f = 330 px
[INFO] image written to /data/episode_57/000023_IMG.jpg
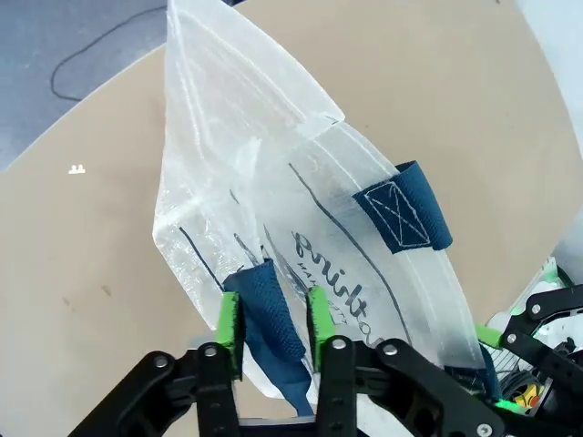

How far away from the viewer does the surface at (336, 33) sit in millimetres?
359
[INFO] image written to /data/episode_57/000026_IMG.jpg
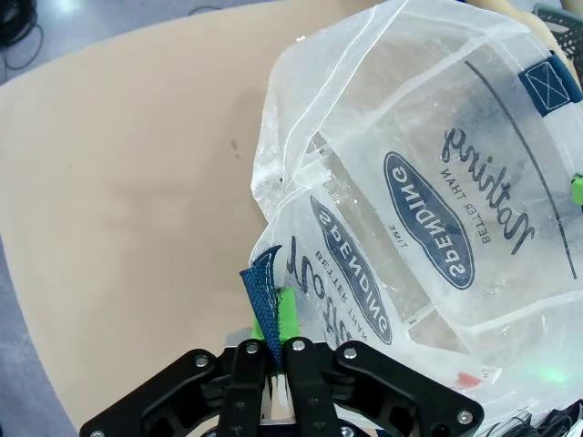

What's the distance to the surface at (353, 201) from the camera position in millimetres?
300
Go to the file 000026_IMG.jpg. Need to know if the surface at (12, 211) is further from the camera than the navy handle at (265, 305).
Yes
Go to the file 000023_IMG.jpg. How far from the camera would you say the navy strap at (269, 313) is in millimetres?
138
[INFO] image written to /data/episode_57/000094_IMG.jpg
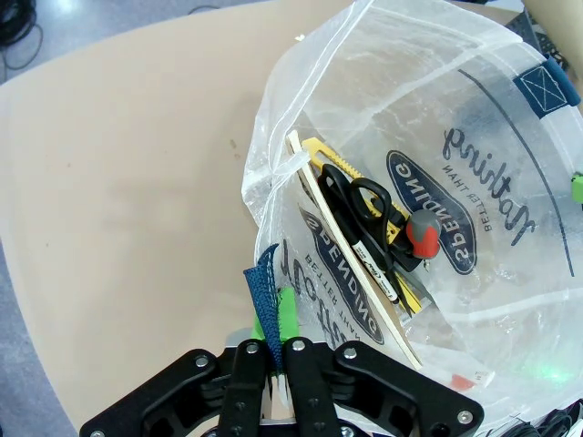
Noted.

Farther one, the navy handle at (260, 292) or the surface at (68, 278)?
surface at (68, 278)
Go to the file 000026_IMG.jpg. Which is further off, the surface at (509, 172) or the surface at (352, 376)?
surface at (509, 172)
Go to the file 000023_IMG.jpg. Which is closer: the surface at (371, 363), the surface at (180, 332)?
surface at (371, 363)
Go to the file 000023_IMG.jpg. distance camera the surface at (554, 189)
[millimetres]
479
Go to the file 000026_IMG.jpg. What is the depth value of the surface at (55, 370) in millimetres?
316
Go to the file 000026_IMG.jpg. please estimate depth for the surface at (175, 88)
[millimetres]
330
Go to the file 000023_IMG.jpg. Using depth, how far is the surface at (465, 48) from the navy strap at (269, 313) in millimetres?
491
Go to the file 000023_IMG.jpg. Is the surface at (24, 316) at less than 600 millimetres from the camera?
Yes
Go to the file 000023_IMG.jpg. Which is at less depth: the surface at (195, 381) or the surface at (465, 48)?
surface at (195, 381)
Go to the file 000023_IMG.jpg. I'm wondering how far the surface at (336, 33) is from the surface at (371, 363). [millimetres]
383
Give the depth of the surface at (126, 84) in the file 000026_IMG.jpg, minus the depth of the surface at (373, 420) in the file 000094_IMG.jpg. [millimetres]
225
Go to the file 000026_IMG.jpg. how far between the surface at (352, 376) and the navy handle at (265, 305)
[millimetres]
45
